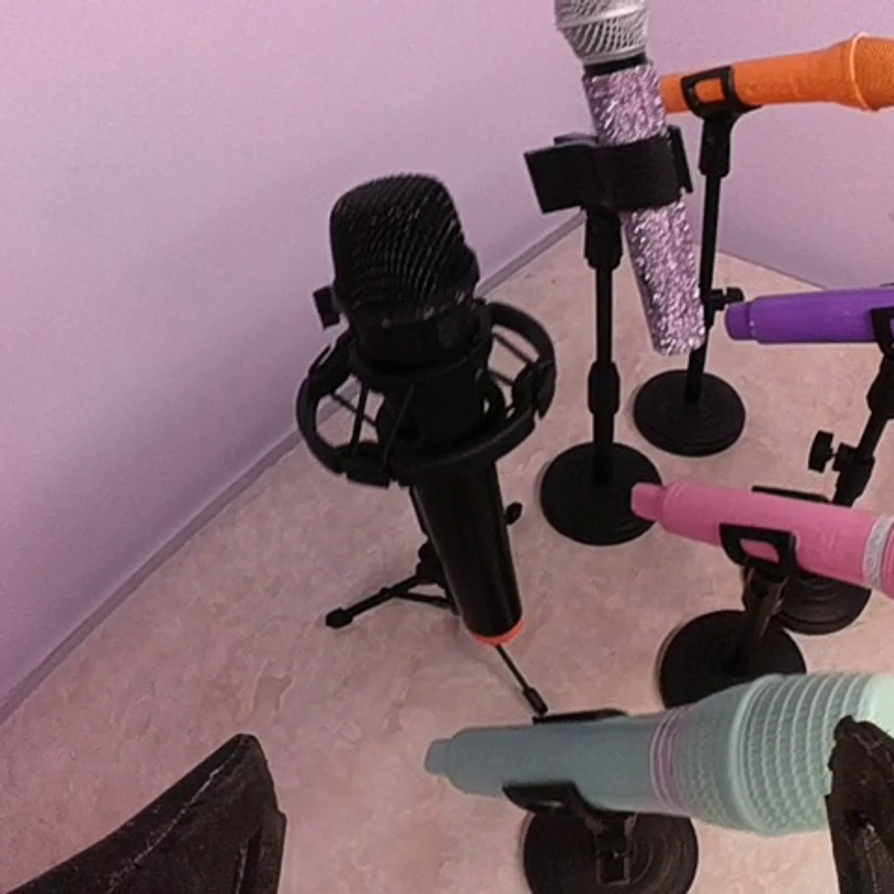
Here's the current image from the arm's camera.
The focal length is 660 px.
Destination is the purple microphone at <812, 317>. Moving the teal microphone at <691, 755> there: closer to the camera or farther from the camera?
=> farther
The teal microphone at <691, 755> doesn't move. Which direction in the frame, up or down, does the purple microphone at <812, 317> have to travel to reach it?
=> down
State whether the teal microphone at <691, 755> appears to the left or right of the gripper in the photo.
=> right
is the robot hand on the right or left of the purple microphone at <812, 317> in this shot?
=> left
